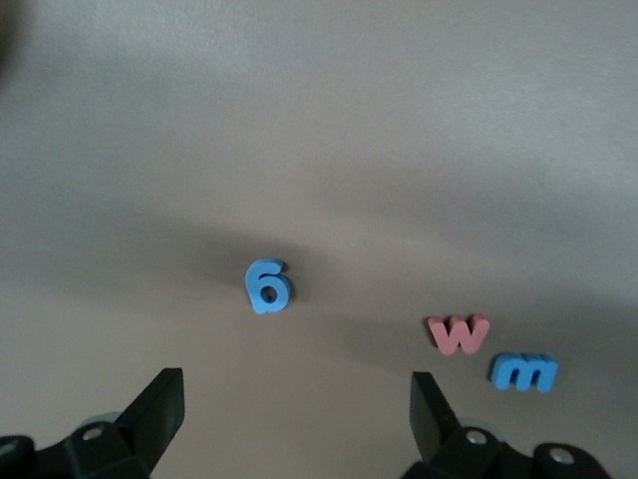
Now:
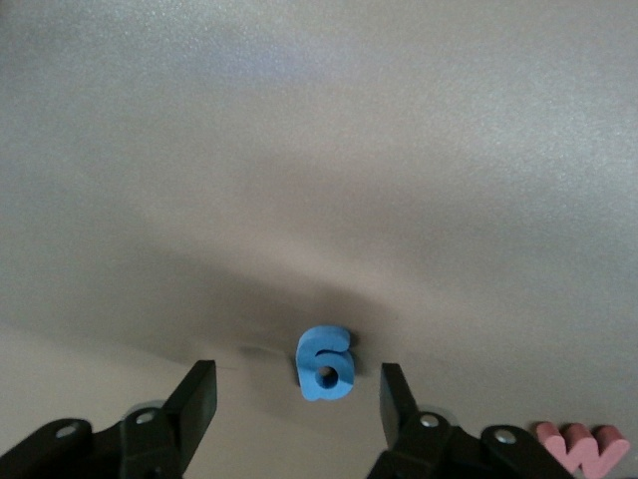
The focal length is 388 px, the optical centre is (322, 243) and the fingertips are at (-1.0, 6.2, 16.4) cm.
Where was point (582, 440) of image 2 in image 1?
[457, 324]
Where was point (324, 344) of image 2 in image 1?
[264, 270]
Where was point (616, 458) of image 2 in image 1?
[483, 335]
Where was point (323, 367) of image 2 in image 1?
[265, 287]
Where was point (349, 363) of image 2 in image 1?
[283, 282]
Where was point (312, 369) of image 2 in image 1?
[257, 289]
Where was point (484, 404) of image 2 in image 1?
[386, 306]
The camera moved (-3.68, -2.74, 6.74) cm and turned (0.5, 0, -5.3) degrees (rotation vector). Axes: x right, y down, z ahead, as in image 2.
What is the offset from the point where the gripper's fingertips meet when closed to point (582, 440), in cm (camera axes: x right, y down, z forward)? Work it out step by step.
Match in image 1: (457, 324)
Lens distortion: small
Without the rotation = (457, 324) rotated by (-0.5, 0, 5.3) degrees = (449, 340)
Shift in x = 449 - 582 = -133 px
Pixels from centre = 449 - 322 = 127 px
Depth = (focal length * move right - pixels from centre * move ahead) / shift = (388 * (-3.68) - 127 * 6.74) / (-133) = (-1427.84 - 855.98) / (-133) = -2283.82 / (-133) = 17.2 cm
Right of the camera ~ 11.7 cm
Down from the camera ~ 8.8 cm
Offset = (right, down, depth) - fingertips = (11.7, 8.8, 17.2) - (-1.0, 6.2, 16.4) = (12.7, 2.6, 0.8) cm
Between the fingers? no
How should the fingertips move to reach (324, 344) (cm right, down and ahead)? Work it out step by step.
Match in image 1: (264, 270)
Lens distortion: small
Without the rotation = (264, 270) rotated by (-0.5, 0, 5.3) degrees = (262, 268)
Shift in y = 268 - 344 = -76 px
Pixels from centre = 268 - 243 = 25 px
Depth = (focal length * move down - pixels from centre * move ahead) / shift = (388 * (-2.74) - 25 * 6.74) / (-76) = (-1063.12 - 168.5) / (-76) = -1231.62 / (-76) = 16.2 cm
Right of the camera = (x - centre x) * depth / focal length = (324 - 322) * 16.2 / 388 = 0.1 cm
Down from the camera = (y - centre y) * depth / focal length = (344 - 243) * 16.2 / 388 = 4.2 cm
Offset = (right, down, depth) - fingertips = (0.1, 4.2, 16.2) - (-1.0, 6.2, 16.4) = (1.1, -2.0, -0.2) cm
Between the fingers? no
